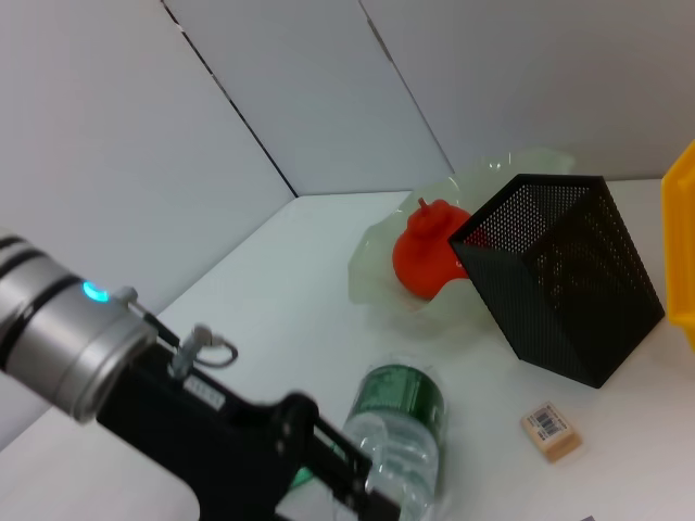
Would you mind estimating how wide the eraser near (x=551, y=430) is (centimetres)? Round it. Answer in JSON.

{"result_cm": 2}

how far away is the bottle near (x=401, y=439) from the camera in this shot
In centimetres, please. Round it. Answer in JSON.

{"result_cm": 38}

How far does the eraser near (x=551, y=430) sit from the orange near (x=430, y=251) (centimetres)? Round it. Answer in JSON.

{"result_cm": 22}

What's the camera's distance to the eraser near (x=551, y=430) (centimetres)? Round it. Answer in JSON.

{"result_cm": 38}

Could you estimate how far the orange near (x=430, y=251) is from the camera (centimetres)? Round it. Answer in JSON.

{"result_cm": 57}

